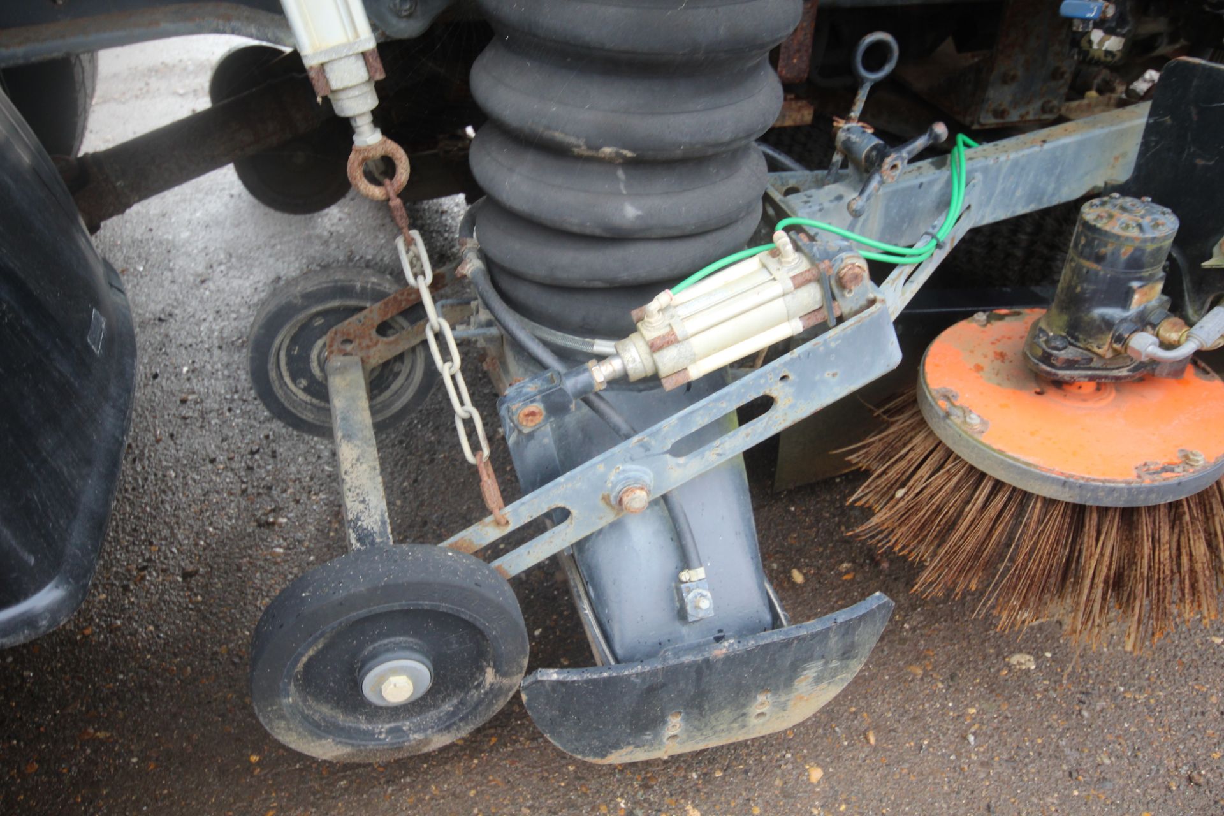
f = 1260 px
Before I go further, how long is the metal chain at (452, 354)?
Approx. 0.322 m.
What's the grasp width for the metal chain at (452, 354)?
Approx. 0.023 m.
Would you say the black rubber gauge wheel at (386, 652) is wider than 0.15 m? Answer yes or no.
Yes.
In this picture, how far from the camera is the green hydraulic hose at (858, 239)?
Approx. 1.129 m.
